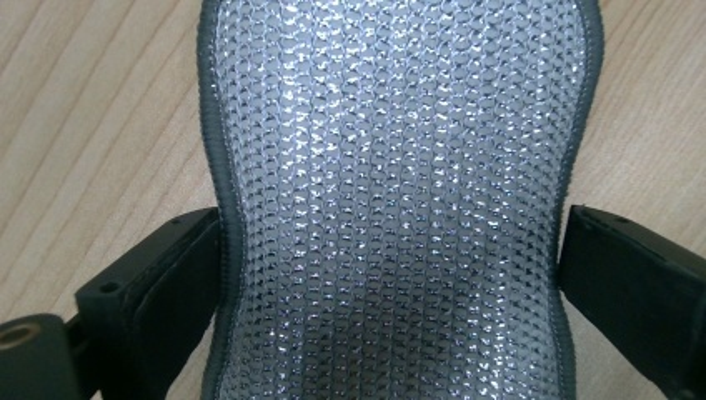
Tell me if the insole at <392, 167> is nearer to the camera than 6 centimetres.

No.

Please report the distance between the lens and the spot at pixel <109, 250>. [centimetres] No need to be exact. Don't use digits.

Ten centimetres.

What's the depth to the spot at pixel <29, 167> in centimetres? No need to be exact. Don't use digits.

Ten centimetres.

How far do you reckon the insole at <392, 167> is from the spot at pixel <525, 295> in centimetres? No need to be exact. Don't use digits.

Four centimetres.

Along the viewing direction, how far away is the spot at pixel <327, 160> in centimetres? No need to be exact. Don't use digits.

Eight centimetres.

